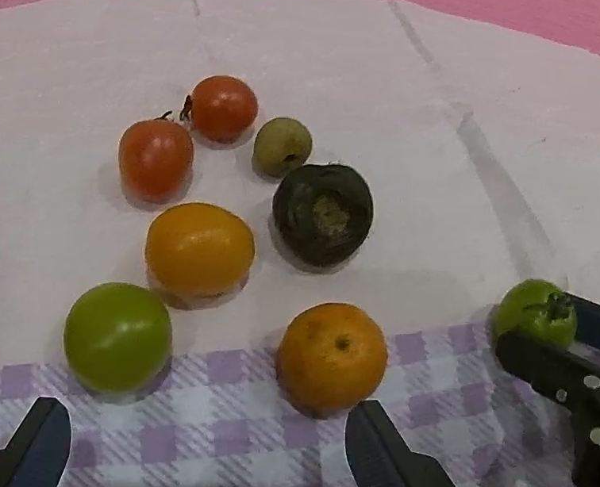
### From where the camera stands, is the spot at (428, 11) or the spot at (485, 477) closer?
The spot at (485, 477).

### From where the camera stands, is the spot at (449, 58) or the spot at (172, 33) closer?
The spot at (172, 33).

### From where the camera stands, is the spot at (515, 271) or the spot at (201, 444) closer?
The spot at (201, 444).

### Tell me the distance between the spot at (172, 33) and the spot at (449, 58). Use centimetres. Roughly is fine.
18 centimeters.

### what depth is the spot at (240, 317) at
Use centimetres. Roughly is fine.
18 centimeters.

